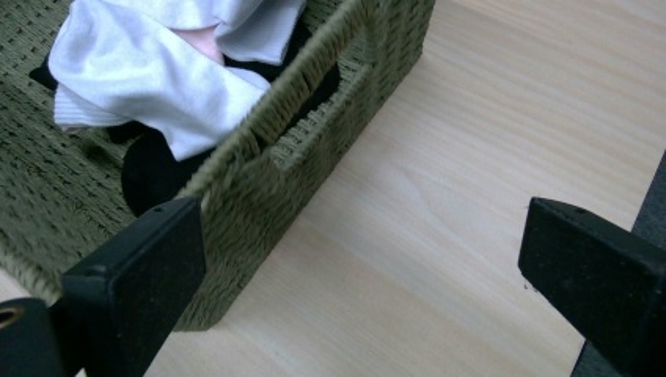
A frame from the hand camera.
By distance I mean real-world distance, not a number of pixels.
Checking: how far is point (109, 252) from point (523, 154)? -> 252 millimetres
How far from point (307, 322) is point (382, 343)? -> 47 millimetres
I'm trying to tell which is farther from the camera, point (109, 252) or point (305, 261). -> point (305, 261)
